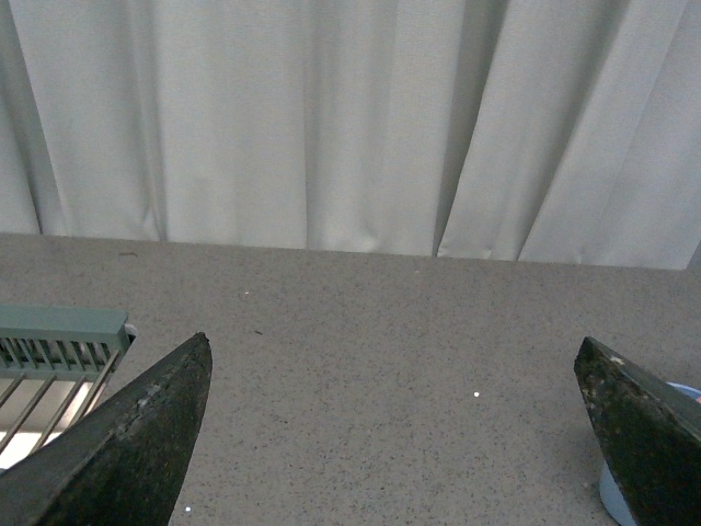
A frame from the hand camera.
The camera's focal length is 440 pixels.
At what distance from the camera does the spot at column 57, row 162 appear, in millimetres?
575
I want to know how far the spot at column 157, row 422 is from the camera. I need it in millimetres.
76
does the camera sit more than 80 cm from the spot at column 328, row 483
No.
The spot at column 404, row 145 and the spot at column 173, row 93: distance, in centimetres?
29.4
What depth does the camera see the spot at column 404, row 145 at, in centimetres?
55.7
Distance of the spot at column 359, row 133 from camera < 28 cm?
No.
